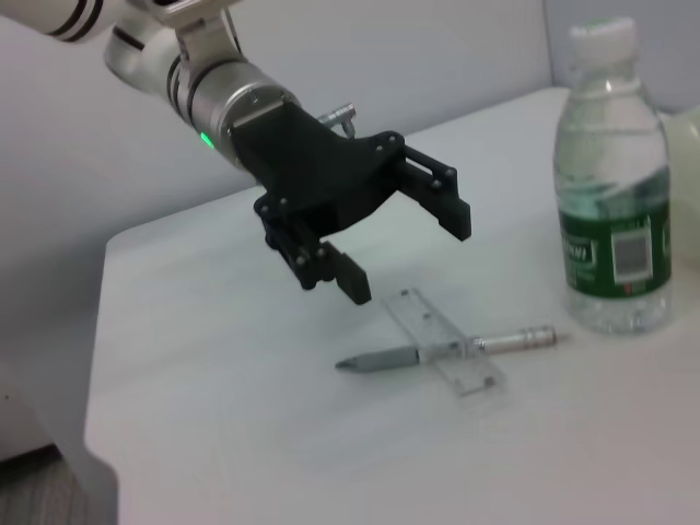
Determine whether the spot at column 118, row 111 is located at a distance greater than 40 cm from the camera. Yes
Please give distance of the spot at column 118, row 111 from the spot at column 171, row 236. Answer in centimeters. 15 cm
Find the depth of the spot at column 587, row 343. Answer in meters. 0.40 m
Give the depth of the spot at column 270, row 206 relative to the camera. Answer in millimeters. 341 mm
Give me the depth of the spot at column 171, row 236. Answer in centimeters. 73 cm
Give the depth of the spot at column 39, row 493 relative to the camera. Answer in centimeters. 160 cm
